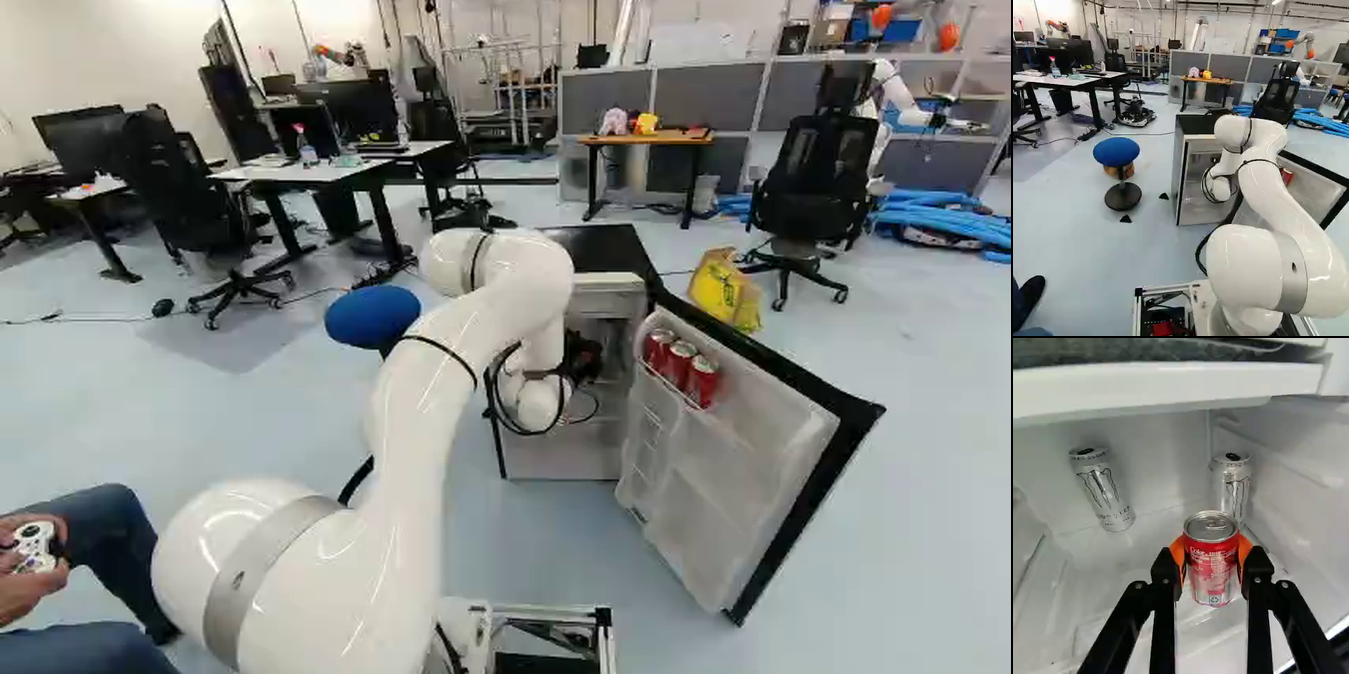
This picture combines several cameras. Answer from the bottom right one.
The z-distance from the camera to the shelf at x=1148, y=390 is 8 centimeters.
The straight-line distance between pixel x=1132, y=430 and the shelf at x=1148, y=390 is 27 centimeters.
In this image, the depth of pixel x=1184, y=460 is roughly 38 centimeters.
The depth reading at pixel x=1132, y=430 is 33 centimeters.
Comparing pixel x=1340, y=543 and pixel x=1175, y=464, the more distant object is pixel x=1175, y=464.
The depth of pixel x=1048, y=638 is 30 centimeters.
